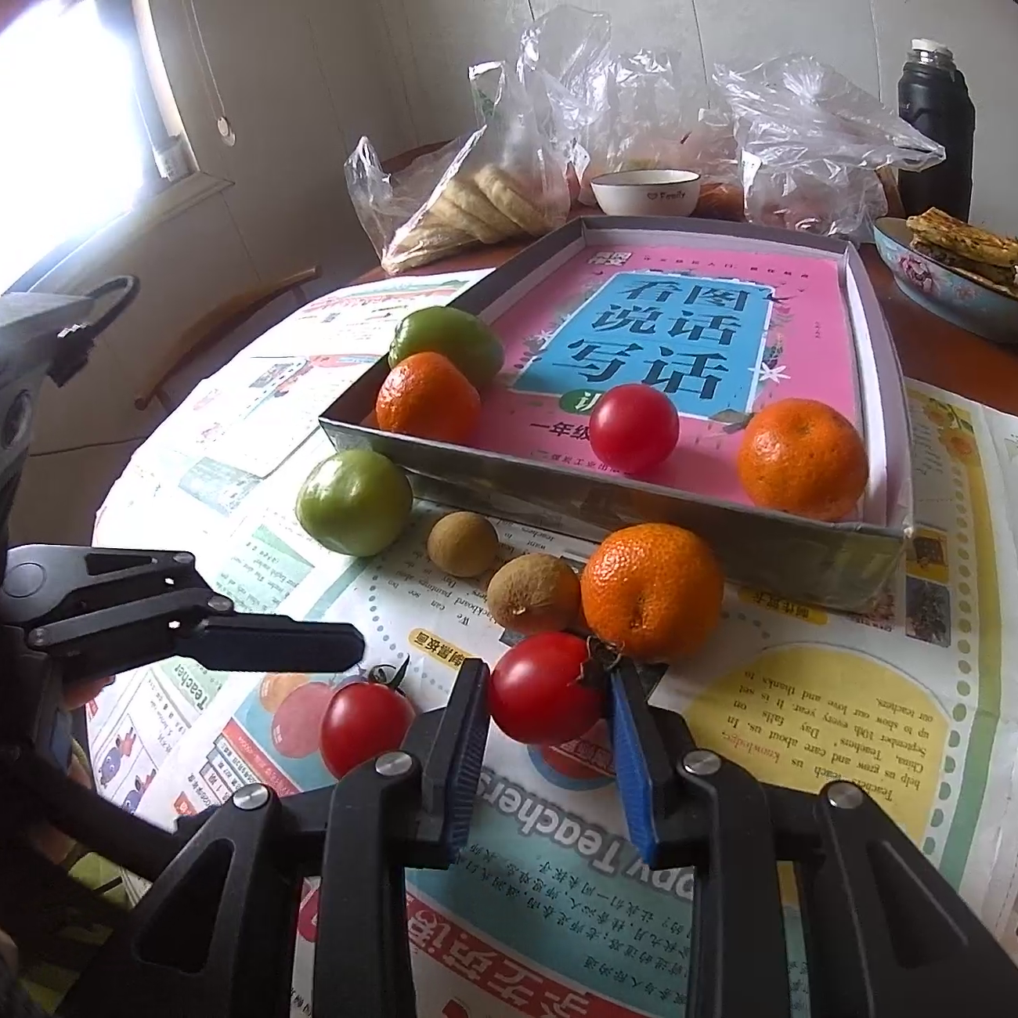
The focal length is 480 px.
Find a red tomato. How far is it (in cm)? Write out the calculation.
Pixel: (635, 425)
Opposite edges: (594, 409), (674, 448)
Size in the image = sqrt((674 - 594)**2 + (448 - 409)**2) = 89 px
Actual size ~ 3.0 cm
Depth = focal length * actual size / size in the image = 480 * 3.0 / 89 = 16.2 cm
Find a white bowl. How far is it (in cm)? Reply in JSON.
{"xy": [631, 193], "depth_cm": 35.9}
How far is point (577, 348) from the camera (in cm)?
24.0
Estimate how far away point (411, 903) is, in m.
0.10
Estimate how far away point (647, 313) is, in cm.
25.4
